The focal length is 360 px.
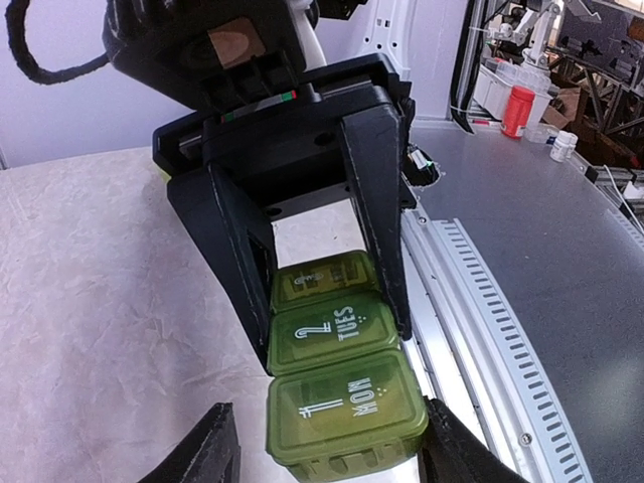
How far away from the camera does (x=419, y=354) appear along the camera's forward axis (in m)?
0.297

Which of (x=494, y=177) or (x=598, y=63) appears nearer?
(x=494, y=177)

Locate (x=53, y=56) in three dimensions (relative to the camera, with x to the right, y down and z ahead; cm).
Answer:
(-49.9, -34.4, 46.2)

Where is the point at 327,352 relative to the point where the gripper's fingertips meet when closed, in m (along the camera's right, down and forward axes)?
(0.000, -0.019, 0.004)

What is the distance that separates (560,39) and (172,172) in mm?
5022

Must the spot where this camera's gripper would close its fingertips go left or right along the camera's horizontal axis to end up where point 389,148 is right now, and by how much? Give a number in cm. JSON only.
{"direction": "right", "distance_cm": 2.0}

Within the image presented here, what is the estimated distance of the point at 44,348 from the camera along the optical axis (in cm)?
26.0

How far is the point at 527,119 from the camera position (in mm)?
645

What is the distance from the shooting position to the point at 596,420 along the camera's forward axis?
230mm

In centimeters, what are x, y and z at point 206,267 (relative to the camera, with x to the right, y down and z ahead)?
(-12.1, 2.6, 35.6)

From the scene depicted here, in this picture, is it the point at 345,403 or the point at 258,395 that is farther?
the point at 258,395

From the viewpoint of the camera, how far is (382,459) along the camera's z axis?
0.077 metres

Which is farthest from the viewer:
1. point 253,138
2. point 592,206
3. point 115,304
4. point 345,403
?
point 592,206

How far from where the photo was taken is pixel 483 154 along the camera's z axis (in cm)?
58.7

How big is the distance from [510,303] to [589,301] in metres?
0.120

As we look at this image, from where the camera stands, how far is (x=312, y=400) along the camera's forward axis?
85mm

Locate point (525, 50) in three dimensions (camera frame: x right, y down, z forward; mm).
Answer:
(738, -697, 1019)

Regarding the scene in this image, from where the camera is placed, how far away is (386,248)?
0.112 meters

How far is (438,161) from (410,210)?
0.529 feet

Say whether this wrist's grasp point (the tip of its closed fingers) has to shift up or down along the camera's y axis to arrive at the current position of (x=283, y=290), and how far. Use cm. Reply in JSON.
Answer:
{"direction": "up", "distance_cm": 3.3}

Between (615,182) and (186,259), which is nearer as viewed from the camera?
(186,259)

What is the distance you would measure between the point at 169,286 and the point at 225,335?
86 mm

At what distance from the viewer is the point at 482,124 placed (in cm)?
69.8

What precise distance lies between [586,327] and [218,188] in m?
0.394

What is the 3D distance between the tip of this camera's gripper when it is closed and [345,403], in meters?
0.017

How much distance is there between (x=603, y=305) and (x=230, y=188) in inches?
17.13

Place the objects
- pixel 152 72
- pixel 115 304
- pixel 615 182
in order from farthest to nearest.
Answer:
pixel 615 182 → pixel 115 304 → pixel 152 72
